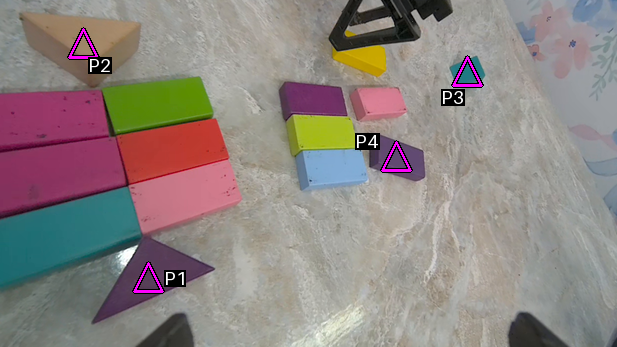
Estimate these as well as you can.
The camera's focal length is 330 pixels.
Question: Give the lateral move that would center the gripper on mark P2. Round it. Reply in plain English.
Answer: The side-to-side move that centers the gripper on mark P2 is 0.16 meters left.

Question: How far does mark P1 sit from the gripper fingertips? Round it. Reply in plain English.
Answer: Mark P1 lies roughly 0.13 meters from the fingertips.

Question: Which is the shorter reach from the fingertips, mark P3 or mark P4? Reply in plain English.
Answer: Of the two candidates, mark P3 and mark P4, the one nearest the TCP is mark P4.

